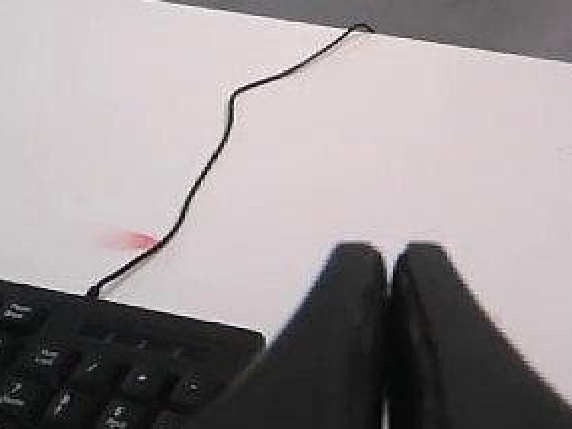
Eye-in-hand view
real distance the spot at pixel [254, 121] to the spot at pixel [284, 154]: 4.1 cm
spatial distance the spot at pixel [474, 413] to the spot at pixel [512, 170]: 49.1 cm
camera range to the spot at pixel [284, 154]: 56.4 cm
more distant: the spot at pixel [21, 303] or the spot at pixel [456, 365]: the spot at pixel [21, 303]
3D distance between the spot at pixel [115, 307] and the spot at pixel [21, 303]: 3.7 cm
lens-to-spot at pixel [474, 413] distance: 7.9 cm
measured depth of the spot at pixel [254, 121]: 59.5 cm
